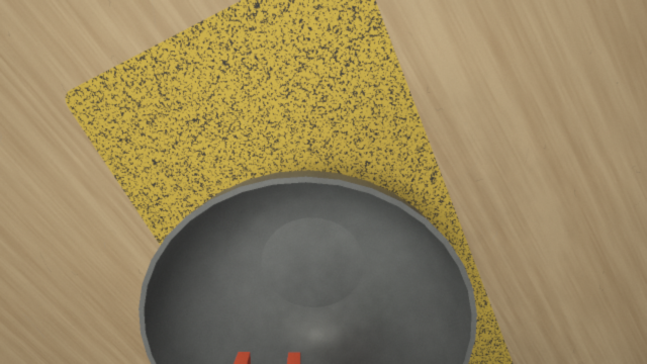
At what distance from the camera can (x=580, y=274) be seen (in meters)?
0.309

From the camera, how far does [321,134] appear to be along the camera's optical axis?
10.80 inches

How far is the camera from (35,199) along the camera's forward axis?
0.294m

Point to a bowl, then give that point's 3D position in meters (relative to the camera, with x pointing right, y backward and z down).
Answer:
(307, 279), at (-0.012, -0.309, 0.077)

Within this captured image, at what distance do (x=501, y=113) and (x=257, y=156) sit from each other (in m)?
0.172

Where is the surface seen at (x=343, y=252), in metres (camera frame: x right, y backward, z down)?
(0.015, -0.300, 0.054)

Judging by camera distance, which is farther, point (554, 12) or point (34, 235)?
point (34, 235)

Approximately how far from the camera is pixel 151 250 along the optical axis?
307mm

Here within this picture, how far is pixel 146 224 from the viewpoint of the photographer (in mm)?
300

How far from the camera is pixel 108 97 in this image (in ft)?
0.879

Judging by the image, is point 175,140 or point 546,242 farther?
point 546,242

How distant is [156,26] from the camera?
253 mm

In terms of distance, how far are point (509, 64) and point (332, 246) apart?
0.577 feet

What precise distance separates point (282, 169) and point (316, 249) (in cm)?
6.8

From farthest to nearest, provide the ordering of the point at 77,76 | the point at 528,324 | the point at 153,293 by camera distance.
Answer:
the point at 528,324
the point at 77,76
the point at 153,293

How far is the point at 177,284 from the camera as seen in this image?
0.849 feet

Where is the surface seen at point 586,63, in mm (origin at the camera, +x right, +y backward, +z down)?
(172, -256, -78)

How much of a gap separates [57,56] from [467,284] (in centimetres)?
29.5
